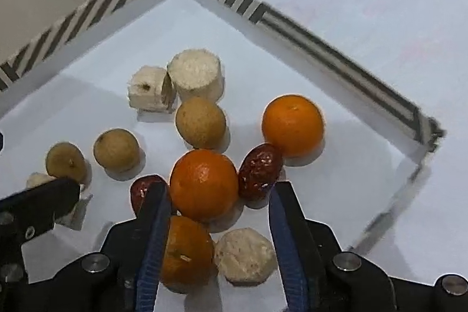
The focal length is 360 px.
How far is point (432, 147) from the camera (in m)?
0.142
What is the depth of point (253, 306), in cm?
14.7
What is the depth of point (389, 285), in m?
0.066
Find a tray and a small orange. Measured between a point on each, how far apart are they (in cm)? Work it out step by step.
Tray: at (61, 88), depth ≈ 24.6 cm
Small orange: at (293, 125), depth ≈ 17.1 cm
Offset in the image plane ≈ 14.9 cm
Depth offset = 24.6 - 17.1 = 7.5 cm
Distance = sqrt(offset in the image plane^2 + depth offset^2) = sqrt(14.9^2 + 7.5^2) = 16.7 cm
